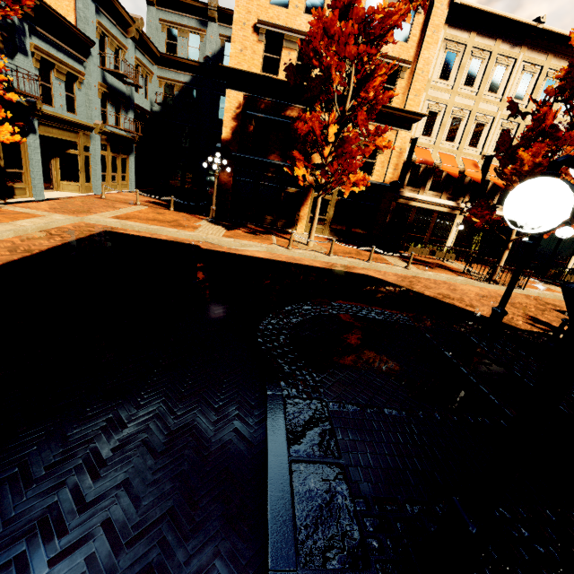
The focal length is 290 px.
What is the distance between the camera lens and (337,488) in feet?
9.83

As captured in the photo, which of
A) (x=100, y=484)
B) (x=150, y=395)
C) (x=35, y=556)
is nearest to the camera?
(x=35, y=556)

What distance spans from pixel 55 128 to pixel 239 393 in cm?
1750

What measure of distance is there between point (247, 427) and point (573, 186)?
3841 mm

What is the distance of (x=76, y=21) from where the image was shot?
15.4 metres

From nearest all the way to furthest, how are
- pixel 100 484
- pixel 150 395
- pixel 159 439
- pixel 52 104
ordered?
pixel 100 484 → pixel 159 439 → pixel 150 395 → pixel 52 104

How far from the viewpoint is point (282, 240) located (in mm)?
15312

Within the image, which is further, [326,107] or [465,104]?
[465,104]

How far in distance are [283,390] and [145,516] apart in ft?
7.02

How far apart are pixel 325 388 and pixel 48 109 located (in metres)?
18.3

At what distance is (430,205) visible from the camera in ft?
63.0

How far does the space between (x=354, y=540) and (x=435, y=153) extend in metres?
20.8

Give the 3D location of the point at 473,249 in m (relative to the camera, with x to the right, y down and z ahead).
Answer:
(12.93, -2.57, 19.84)

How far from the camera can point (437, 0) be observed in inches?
593

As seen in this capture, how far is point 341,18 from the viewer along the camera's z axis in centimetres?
1071

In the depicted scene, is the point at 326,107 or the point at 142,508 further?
the point at 326,107

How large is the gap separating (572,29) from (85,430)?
771 inches

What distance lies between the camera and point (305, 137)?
40.6 feet

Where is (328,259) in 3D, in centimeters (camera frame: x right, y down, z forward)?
(192, -126, 1320)

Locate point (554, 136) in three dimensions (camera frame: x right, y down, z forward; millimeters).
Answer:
(11216, -6294, 12023)

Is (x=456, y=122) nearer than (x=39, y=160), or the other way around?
(x=39, y=160)

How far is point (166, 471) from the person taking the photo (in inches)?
117

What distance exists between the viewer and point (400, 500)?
3004 millimetres
